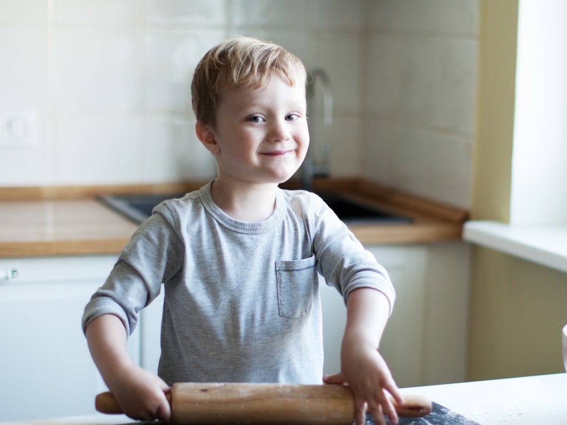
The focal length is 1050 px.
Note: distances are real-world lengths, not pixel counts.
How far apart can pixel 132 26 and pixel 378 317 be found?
5.03 feet

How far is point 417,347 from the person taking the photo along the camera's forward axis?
2.28 m

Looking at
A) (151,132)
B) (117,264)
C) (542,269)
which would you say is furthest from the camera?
(151,132)

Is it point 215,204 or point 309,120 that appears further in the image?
point 309,120

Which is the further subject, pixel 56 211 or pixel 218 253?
pixel 56 211

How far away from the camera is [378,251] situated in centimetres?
218

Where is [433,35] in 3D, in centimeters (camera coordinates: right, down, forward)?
(34, -40, 238)

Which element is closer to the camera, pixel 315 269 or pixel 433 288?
pixel 315 269

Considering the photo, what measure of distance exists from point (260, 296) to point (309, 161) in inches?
50.9

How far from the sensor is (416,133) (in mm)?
2490

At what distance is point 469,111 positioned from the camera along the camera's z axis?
2243 mm

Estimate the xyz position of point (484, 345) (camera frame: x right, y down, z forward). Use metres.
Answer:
(0.43, 0.29, 2.25)

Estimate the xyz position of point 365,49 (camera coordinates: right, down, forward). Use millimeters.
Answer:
(214, -427, 2746)

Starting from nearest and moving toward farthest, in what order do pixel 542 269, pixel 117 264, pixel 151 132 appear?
pixel 117 264
pixel 542 269
pixel 151 132

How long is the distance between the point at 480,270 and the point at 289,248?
1034 mm

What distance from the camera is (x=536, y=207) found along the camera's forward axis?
214 cm

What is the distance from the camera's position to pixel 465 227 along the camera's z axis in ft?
7.12

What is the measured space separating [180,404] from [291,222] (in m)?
0.33

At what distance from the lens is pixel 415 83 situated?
248 cm

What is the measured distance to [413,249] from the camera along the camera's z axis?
87.4 inches

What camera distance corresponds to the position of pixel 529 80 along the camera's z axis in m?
2.09

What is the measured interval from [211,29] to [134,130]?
311 millimetres

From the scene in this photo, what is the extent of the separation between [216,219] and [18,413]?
0.93m
